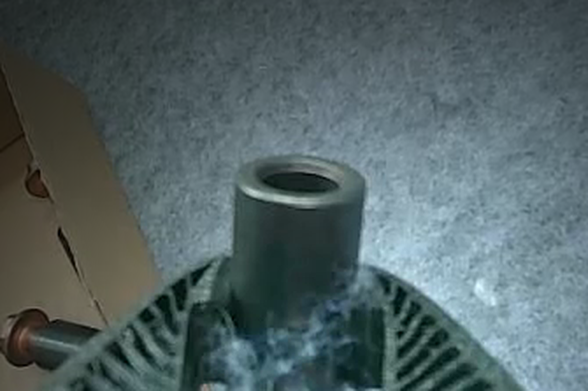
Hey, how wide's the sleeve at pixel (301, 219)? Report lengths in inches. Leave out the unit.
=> 0.7
